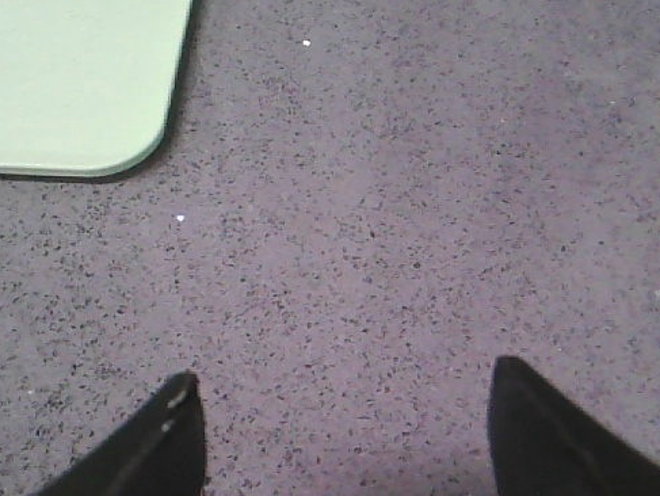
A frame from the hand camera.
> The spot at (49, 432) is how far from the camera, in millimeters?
roughly 268 millimeters
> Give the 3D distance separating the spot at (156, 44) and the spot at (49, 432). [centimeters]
roughly 22.7 centimeters
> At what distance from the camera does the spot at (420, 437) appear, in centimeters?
roughly 27.1 centimeters
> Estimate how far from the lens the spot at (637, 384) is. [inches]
roughly 11.3 inches
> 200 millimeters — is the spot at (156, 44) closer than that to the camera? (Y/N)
N
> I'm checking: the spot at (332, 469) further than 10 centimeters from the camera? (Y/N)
Y
